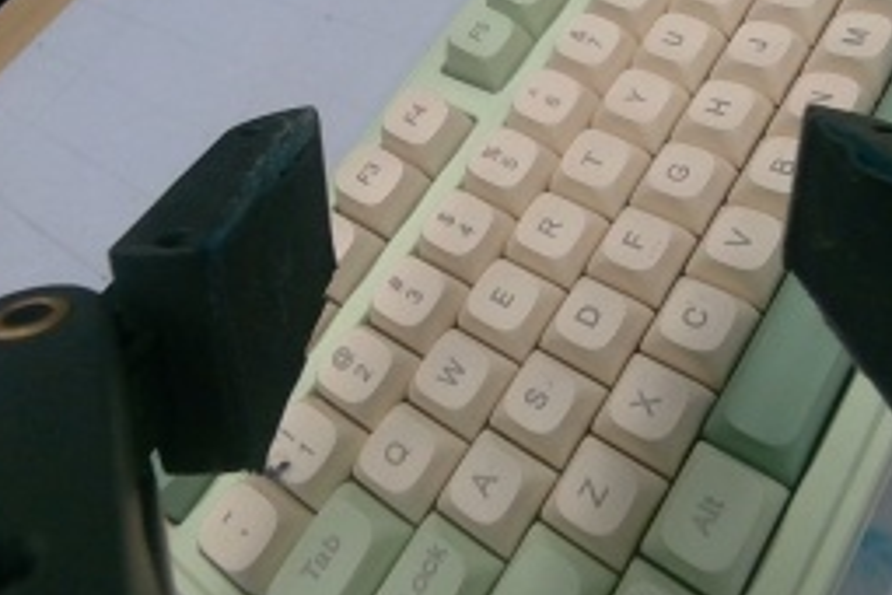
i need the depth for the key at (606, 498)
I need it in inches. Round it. In camera coordinates, the key at (606, 498) has a depth of 5 inches.
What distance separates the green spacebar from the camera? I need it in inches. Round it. The green spacebar lies at roughly 5 inches from the camera.
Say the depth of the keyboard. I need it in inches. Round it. The distance from the camera to the keyboard is 6 inches.
